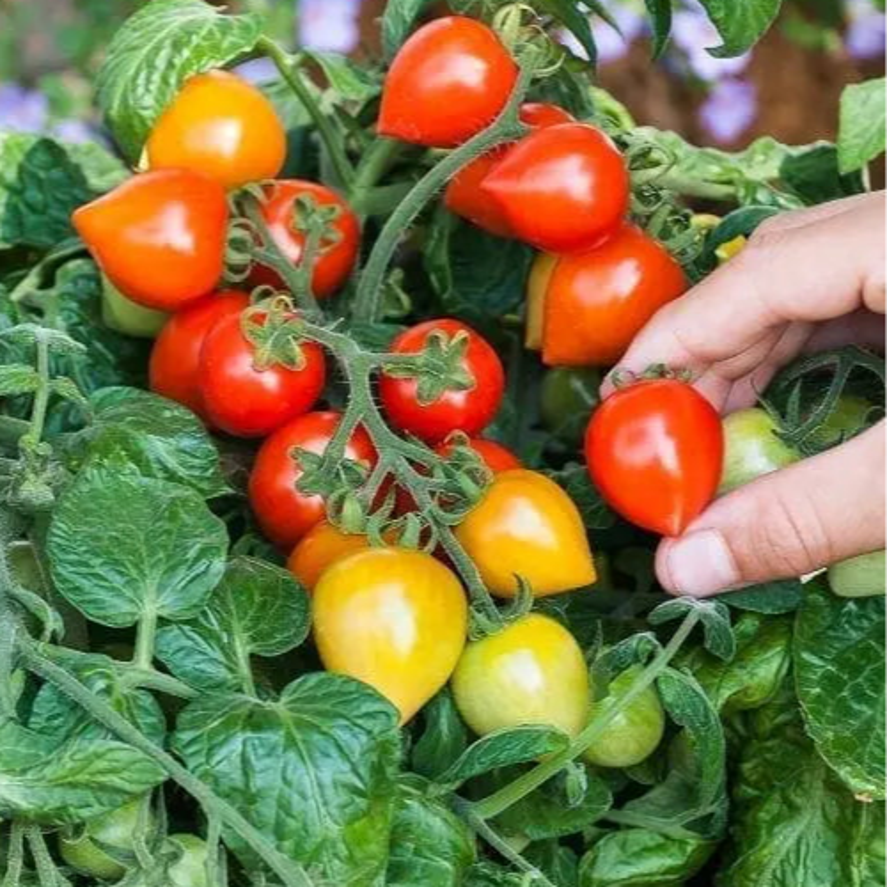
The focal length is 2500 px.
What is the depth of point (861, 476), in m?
0.520
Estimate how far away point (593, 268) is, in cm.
57.9
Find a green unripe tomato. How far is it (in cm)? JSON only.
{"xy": [628, 724], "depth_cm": 52.8}
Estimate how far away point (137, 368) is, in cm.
62.9
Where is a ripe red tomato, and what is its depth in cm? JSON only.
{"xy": [600, 298], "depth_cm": 57.9}
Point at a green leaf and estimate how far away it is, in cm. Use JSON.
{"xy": [304, 770], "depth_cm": 46.7}
